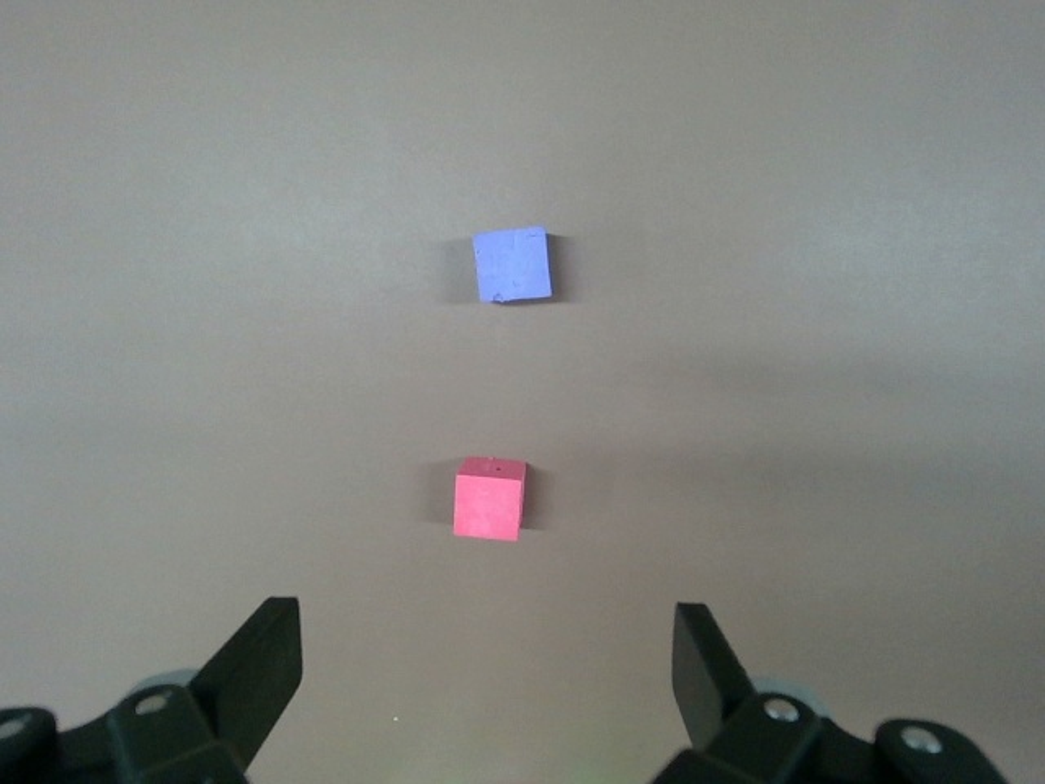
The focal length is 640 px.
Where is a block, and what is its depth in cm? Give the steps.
Pixel: (487, 489)
Endpoints: (484, 538), (492, 458)
Size in the image = √((492 − 484)² + (538 − 458)²) = 80 px
Real size ≈ 7.6 cm
Distance from the camera = focal length × real size / size in the image = 640 × 7.6 / 80 = 60.8 cm
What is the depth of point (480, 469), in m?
0.592
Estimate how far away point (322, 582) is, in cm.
66.3
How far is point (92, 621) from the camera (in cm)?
68.6
